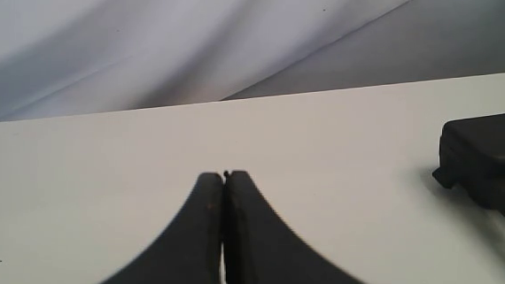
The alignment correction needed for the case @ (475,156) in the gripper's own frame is 23.1 cm to the right and 11.3 cm down.
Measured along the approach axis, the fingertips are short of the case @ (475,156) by 25.9 cm.
